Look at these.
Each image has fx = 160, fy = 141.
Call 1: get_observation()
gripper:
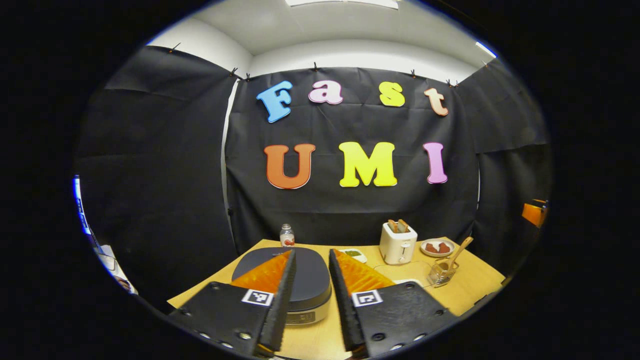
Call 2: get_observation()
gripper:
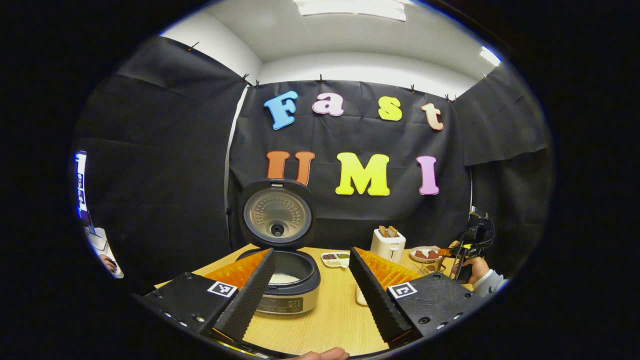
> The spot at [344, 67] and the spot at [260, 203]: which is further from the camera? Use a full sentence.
Comparing the spot at [260, 203] and the spot at [344, 67], the more distant object is the spot at [344, 67].
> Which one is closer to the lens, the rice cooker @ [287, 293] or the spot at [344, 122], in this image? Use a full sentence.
Depth-wise, of the rice cooker @ [287, 293] and the spot at [344, 122], the nearer is the rice cooker @ [287, 293].
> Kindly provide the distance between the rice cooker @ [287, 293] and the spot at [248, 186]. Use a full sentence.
The vector from the rice cooker @ [287, 293] to the spot at [248, 186] has a length of 293mm.
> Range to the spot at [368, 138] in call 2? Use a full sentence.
The depth of the spot at [368, 138] in call 2 is 901mm.
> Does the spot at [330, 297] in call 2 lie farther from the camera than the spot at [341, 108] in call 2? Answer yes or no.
no
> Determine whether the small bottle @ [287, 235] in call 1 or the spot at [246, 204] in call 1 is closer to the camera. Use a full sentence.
Of the small bottle @ [287, 235] in call 1 and the spot at [246, 204] in call 1, the camera is closer to the small bottle @ [287, 235] in call 1.
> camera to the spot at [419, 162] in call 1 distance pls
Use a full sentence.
The distance from the camera to the spot at [419, 162] in call 1 is 767mm.
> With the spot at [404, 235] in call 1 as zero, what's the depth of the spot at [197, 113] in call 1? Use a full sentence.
The distance from the camera to the spot at [197, 113] in call 1 exceeds that to the spot at [404, 235] in call 1 by 116mm.
